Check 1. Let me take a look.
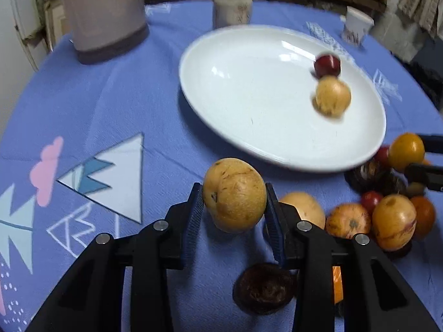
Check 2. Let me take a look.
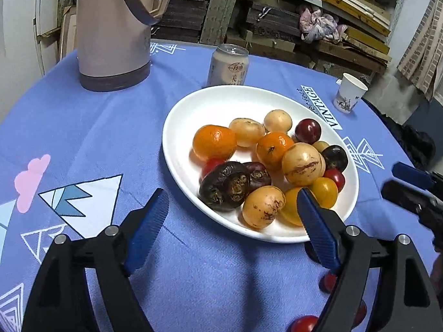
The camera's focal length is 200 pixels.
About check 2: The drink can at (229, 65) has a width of 0.063 m.
